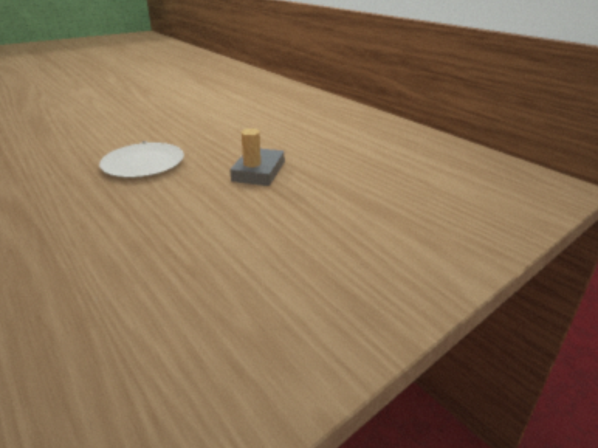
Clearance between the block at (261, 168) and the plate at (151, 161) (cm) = 9.8
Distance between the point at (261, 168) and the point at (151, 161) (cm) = 19.8
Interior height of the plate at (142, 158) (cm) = 0.7
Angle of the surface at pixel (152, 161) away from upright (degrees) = 89
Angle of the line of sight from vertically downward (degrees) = 56
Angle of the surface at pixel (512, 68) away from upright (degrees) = 0
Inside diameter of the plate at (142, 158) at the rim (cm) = 12.7
